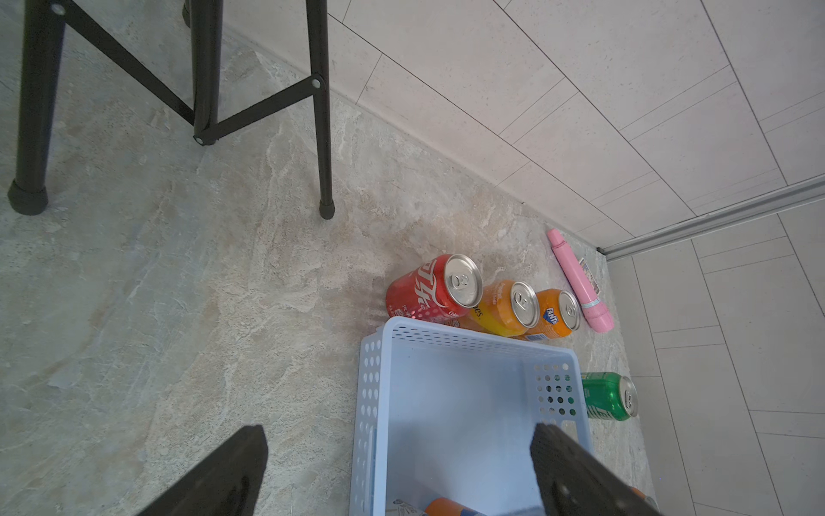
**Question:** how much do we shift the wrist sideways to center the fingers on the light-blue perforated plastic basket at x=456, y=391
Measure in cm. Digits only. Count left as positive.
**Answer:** -7.5

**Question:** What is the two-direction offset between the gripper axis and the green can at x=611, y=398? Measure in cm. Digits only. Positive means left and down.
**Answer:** [-30.0, 24.7]

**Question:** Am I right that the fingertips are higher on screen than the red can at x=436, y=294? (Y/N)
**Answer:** N

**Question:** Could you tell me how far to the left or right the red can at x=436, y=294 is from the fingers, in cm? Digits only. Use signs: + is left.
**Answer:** -3.6

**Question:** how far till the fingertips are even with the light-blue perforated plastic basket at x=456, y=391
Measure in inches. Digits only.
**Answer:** 8.4

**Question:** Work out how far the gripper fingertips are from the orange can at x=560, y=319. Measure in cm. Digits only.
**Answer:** 35.1

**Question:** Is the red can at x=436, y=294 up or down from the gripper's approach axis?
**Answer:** down

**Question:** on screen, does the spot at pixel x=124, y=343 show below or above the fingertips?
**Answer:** above

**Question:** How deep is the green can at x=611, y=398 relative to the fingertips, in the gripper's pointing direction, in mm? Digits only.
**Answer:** 224

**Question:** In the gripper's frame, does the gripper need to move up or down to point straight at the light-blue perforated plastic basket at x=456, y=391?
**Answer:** down

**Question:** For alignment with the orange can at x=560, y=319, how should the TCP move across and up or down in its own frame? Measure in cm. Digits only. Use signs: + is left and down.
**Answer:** [-20.9, 13.6]

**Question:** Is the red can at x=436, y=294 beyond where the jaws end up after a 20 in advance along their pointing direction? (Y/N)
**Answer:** N

